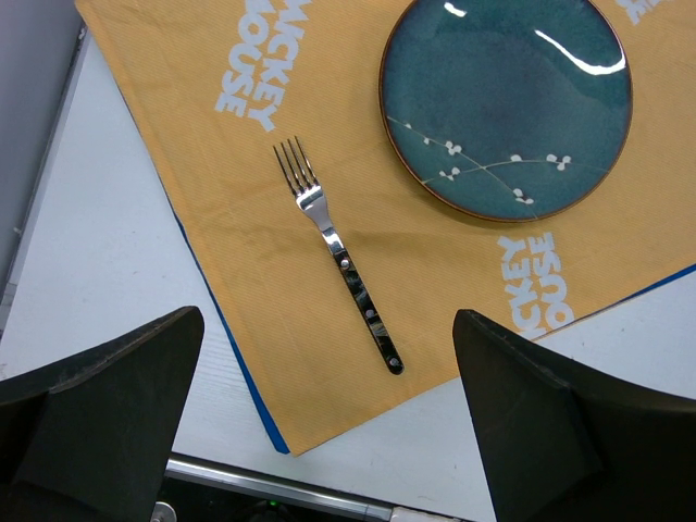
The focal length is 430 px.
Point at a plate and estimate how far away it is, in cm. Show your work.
Position in the image: (507, 103)
Opposite edges: (382, 110), (631, 110)
Span in the image = 631 − 382 = 249 px
Real span ≈ 21.1 cm
Distance from the camera = focal length × real span / span in the image = 430 × 21.1 / 249 = 36.4 cm
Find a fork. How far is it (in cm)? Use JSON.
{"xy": [351, 280], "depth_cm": 35.2}
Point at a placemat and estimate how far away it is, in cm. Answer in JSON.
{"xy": [218, 216], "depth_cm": 35.0}
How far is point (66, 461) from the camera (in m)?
0.078
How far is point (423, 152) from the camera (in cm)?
34.9
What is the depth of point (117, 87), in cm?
35.1
